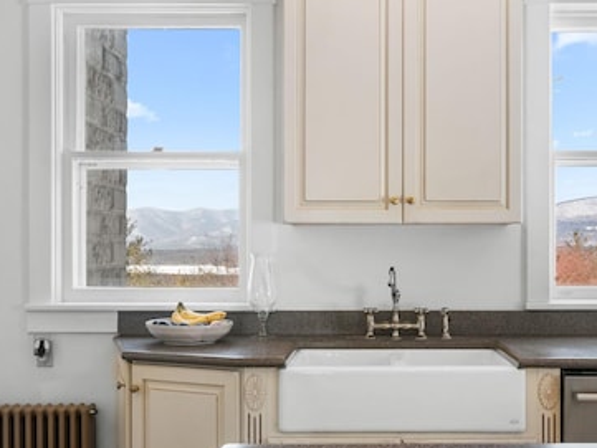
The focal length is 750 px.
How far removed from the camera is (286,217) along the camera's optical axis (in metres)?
2.78

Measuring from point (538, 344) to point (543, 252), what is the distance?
478mm

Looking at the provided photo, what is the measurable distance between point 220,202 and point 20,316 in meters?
0.96

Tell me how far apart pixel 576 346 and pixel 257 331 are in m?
1.27

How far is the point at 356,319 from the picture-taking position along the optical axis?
3.09 meters

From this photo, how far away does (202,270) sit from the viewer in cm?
330

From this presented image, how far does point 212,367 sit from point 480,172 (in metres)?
1.19

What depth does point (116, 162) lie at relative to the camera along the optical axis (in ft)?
10.8

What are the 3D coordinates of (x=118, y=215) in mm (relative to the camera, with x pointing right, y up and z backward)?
(-781, 34, -3343)

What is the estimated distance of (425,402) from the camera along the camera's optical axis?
243 cm

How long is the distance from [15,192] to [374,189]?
1539mm

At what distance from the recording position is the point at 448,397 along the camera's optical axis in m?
2.43

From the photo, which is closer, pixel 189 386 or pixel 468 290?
pixel 189 386

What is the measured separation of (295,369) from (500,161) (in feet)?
3.51

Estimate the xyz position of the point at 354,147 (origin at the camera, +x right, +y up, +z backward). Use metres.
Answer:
(0.21, 0.28, -2.77)

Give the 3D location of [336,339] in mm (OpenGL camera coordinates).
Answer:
(152, -459, -2950)

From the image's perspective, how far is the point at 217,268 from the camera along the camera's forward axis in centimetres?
329

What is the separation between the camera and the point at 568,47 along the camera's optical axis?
10.4 ft

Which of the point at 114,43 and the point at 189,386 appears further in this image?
the point at 114,43

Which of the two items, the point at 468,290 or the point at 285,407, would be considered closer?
the point at 285,407

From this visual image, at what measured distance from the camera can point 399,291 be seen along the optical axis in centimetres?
308
